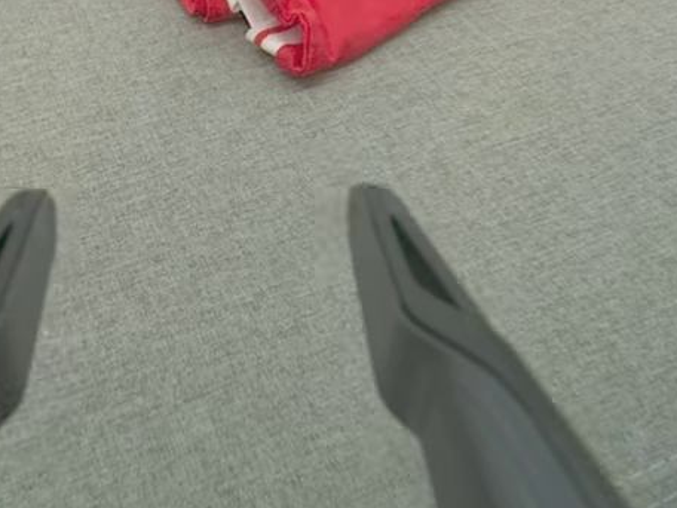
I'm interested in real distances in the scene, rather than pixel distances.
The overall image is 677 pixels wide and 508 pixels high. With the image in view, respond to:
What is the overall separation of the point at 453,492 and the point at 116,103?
0.198m

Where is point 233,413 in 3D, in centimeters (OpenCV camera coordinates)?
(-2.6, 3.9, 18.6)

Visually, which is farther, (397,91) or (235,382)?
(397,91)

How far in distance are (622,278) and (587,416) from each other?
45 millimetres

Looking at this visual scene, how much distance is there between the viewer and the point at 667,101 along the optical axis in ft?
0.907

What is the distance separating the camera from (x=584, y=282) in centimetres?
22.7

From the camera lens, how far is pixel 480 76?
27.3 centimetres

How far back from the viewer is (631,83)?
0.281 metres

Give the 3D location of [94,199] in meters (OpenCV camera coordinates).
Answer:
(-0.074, -0.016, 0.216)

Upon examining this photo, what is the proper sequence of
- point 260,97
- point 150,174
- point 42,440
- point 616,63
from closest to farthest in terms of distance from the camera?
point 42,440, point 150,174, point 260,97, point 616,63

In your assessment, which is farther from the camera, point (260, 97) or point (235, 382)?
point (260, 97)

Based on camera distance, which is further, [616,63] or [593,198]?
[616,63]

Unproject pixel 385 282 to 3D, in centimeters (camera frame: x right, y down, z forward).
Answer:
(0.5, 0.3, 9.3)

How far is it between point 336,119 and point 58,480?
0.142 metres

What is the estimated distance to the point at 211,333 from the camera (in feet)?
0.645

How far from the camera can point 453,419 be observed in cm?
8.2

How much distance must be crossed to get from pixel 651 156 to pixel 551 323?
0.078 m

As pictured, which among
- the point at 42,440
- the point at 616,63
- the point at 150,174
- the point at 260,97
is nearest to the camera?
the point at 42,440

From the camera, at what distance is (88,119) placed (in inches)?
9.29

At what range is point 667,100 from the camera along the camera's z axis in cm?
27.8

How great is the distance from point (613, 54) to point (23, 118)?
0.710 feet

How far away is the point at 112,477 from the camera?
0.173 metres

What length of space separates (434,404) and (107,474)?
11.4 cm
